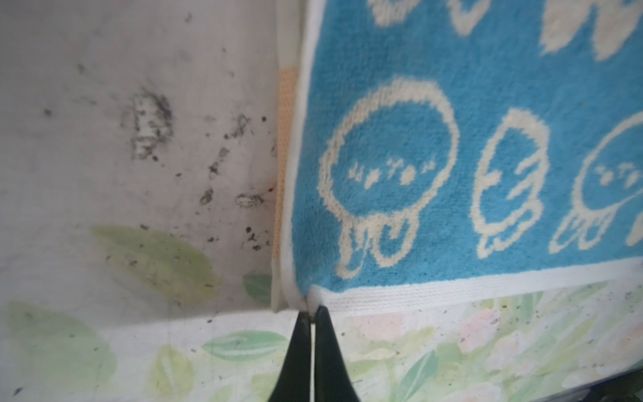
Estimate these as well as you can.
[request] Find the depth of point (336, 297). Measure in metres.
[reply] 0.096 m
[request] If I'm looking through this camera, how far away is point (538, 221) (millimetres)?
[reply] 103 mm
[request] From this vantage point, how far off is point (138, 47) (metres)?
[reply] 0.056 m
